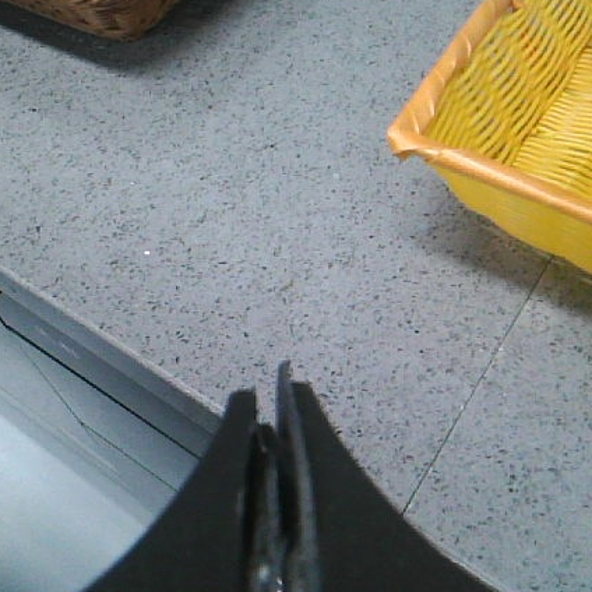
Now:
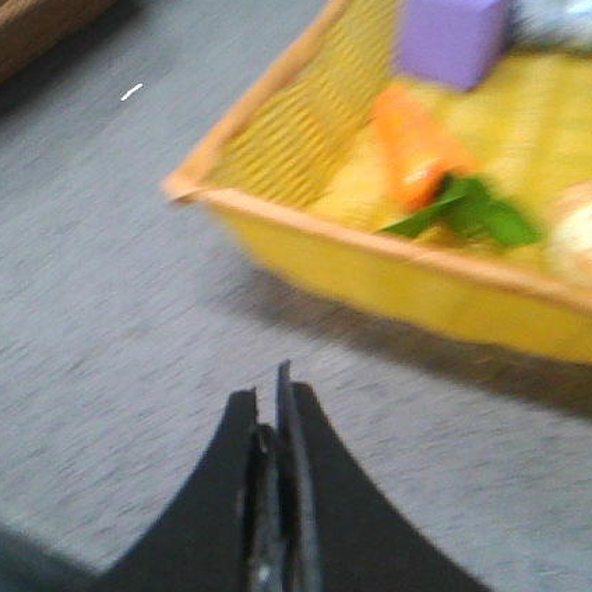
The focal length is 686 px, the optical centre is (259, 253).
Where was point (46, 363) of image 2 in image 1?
[261, 281]
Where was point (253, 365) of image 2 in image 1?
[459, 307]
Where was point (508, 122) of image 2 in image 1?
out of view
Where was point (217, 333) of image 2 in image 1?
[421, 269]
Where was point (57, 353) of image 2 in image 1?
[270, 273]
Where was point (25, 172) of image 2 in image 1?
[229, 82]
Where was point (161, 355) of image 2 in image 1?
[366, 285]
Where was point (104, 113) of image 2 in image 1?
[302, 20]
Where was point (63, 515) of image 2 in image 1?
hidden
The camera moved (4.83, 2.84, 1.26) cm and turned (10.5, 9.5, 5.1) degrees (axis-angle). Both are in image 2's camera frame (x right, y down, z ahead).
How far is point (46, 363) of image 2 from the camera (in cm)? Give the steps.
Match in image 1: (261, 281)
Lens distortion: small
Corrected for the turn = (261, 281) rotated by (-10.5, -9.5, -5.1) degrees = (153, 416)
Parallax in x = 153 - 46 = 107 px
Pixels from centre = 153 - 259 = -106 px
Depth = (focal length × move right - pixels from centre × move ahead) / parallax = (686 × 4.83 - (-106) × 1.26) / 107 = (3313.38 - (-133.56)) / 107 = 3446.94 / 107 = 32.2 cm
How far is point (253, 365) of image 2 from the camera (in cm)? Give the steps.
Match in image 1: (459, 307)
Lens distortion: small
Corrected for the turn = (459, 307) rotated by (-10.5, -9.5, -5.1) degrees = (354, 420)
Parallax in x = 354 - 253 = 101 px
Pixels from centre = 354 - 259 = 95 px
Depth = (focal length × move right - pixels from centre × move ahead) / parallax = (686 × 4.83 - 95 × 1.26) / 101 = (3313.38 - 119.7) / 101 = 3193.68 / 101 = 31.6 cm
